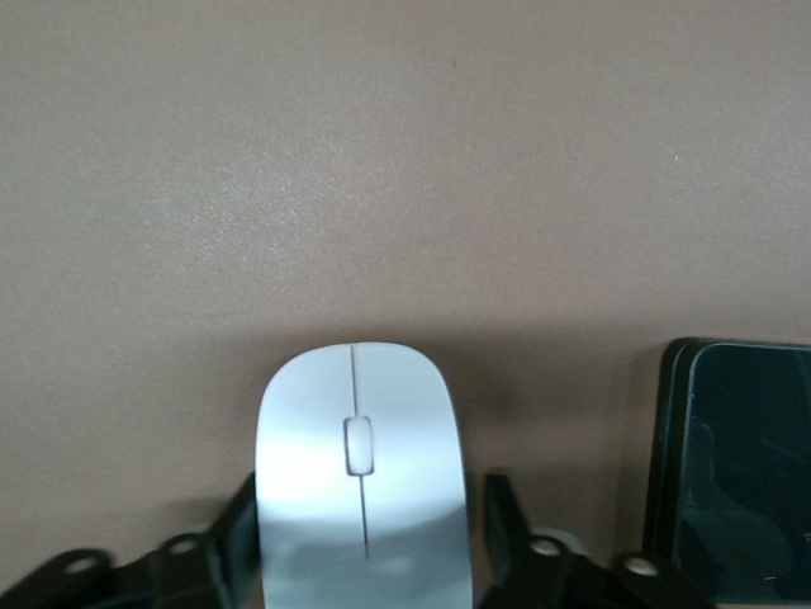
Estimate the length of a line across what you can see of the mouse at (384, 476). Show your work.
True size ≈ 5.3 cm
Endpoints: (257, 485), (463, 472)
Size in the image = √((463 − 257)² + (485 − 472)²) = 206 px
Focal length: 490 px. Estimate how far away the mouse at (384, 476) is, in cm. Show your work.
Distance from the camera = focal length × true size ÷ size in the image = 490 × 5.3 ÷ 206 = 12.6 cm
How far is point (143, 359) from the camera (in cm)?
14.5
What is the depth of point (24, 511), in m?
0.144
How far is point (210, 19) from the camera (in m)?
0.142
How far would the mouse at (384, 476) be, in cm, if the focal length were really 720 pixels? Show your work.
Distance from the camera = focal length × true size ÷ size in the image = 720 × 5.3 ÷ 206 = 18.5 cm
